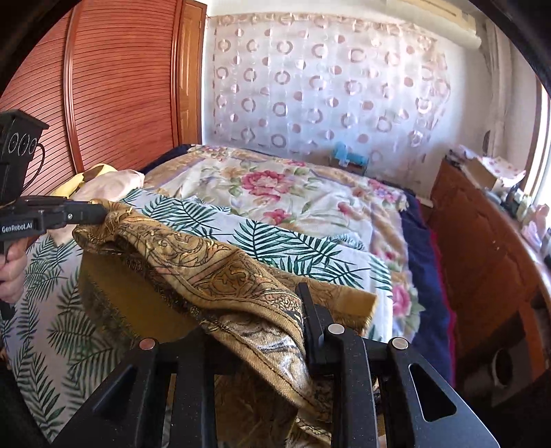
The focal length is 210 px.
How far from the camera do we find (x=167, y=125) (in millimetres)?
1026

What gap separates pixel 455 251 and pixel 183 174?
1.77 meters

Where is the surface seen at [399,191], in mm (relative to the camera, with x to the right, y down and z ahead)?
(742, -263, 1102)

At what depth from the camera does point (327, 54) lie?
125.3cm

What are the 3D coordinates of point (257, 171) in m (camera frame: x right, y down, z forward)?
(-0.092, -0.343, 1.117)

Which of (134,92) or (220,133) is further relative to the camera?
(220,133)

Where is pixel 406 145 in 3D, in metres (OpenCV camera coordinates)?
(1.128, -0.773, 1.469)

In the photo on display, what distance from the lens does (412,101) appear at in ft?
4.02

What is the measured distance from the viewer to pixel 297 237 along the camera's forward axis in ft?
0.97

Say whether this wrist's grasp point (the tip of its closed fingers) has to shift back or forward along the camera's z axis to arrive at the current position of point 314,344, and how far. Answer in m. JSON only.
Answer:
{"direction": "back", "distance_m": 0.055}

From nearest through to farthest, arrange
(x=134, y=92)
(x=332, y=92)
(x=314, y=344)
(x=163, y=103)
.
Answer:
(x=314, y=344) < (x=134, y=92) < (x=163, y=103) < (x=332, y=92)

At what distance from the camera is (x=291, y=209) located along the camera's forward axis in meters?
0.84

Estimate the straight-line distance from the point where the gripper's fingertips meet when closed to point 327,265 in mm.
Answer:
148

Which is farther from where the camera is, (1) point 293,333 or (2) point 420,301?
(2) point 420,301

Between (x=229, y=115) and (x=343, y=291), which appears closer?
(x=343, y=291)

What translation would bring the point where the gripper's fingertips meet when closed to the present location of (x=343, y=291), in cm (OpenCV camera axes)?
(6.5, 1.7, 6.5)

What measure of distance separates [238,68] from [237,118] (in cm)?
52.8

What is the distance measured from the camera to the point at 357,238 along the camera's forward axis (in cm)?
72.5

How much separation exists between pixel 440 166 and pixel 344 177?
47.36 inches

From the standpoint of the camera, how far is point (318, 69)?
1360mm

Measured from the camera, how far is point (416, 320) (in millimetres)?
480

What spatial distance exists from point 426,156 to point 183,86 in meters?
2.33

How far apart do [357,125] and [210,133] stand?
149.4 centimetres

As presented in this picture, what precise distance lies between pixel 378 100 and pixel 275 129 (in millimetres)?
978

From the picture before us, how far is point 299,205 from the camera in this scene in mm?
873

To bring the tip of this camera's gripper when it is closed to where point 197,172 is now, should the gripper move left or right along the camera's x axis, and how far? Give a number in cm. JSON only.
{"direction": "left", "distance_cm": 40.7}

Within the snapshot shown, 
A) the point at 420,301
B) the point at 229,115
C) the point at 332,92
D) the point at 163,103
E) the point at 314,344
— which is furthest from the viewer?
the point at 229,115
